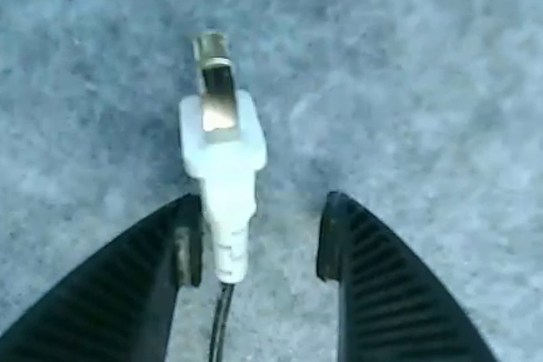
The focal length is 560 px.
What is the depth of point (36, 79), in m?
0.11
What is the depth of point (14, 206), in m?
0.12
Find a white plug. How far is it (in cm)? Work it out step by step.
Location: (224, 149)
Edges: (185, 165), (265, 149)
Span in the image = sqrt((265 - 185)**2 + (165 - 149)**2) = 82 px
Actual span ~ 1.4 cm
Distance from the camera = focal length * actual span / span in the image = 560 * 1.4 / 82 = 9.6 cm
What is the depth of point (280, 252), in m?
0.13
